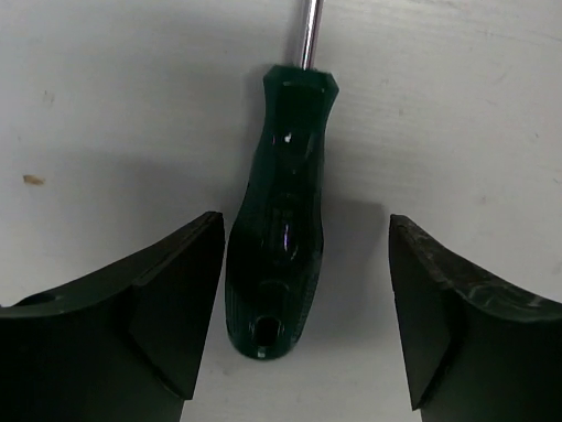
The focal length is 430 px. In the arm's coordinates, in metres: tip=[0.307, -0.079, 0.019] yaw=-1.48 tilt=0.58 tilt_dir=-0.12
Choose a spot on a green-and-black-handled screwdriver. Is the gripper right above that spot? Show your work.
Green-and-black-handled screwdriver: at (282, 236)
Where the gripper would land: (304, 222)
Gap right in the image ~ -0.009 m
Gap up in the image ~ 0.005 m, after correcting for the viewing angle (in raw pixels, the point is below the landing spot)
Image right, in the arm's axes = (cos(yaw), sin(yaw)) = (cos(-1.48), sin(-1.48)) = (0.091, -0.996)
Image up, in the arm's axes = (-sin(yaw), cos(yaw)) = (0.996, 0.091)
Move = gap right * image right + gap up * image up = -0.009 * (0.091, -0.996) + 0.005 * (0.996, 0.091) = (0.004, 0.009) m
New position = tip + move = (0.307, -0.079) + (0.004, 0.009) = (0.311, -0.070) m
Length of the move = sqrt(0.004**2 + 0.009**2) = 0.010 m
Lined up (within 0.02 m)? 0.010 < 0.02, so yes
